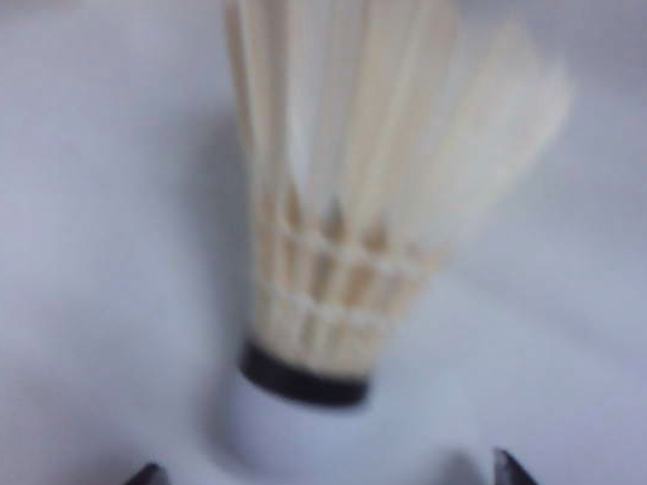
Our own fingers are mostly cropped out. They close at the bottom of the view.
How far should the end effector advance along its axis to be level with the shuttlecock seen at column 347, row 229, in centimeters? About 1.5 cm, forward only.
